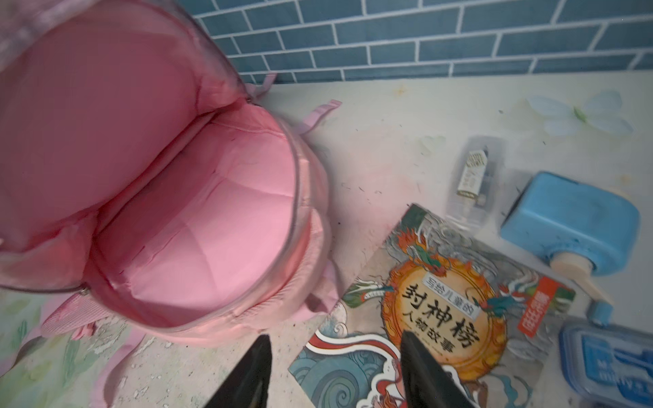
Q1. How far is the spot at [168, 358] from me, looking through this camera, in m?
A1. about 0.285m

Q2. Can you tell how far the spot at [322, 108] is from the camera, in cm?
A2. about 45.9cm

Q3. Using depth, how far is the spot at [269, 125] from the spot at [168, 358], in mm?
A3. about 319mm

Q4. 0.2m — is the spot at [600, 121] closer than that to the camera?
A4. no

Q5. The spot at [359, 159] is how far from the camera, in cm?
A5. about 36.9cm

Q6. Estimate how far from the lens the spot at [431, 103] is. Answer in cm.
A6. about 39.4cm

